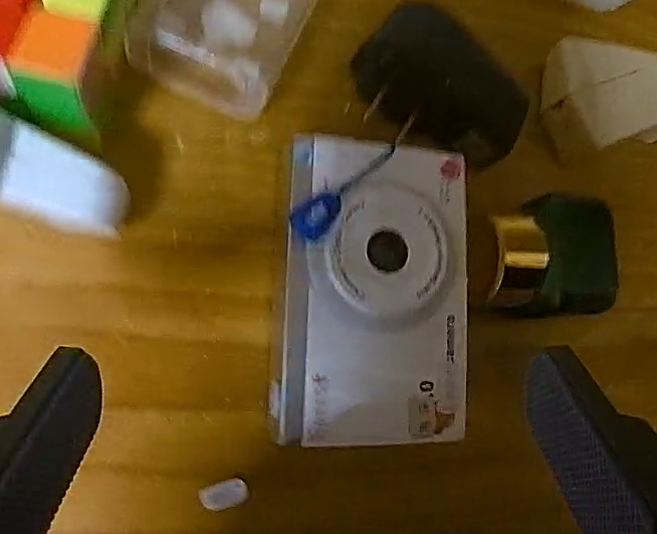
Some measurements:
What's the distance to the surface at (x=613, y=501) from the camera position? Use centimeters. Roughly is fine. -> Estimated at 8 centimeters.
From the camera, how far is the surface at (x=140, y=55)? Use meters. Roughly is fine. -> That's 0.17 meters.
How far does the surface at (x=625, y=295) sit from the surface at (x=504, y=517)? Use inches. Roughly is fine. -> Approximately 4 inches.
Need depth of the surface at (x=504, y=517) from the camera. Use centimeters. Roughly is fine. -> Roughly 20 centimeters from the viewpoint.
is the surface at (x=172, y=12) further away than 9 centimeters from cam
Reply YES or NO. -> YES
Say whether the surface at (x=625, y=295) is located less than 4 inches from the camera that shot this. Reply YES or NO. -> NO
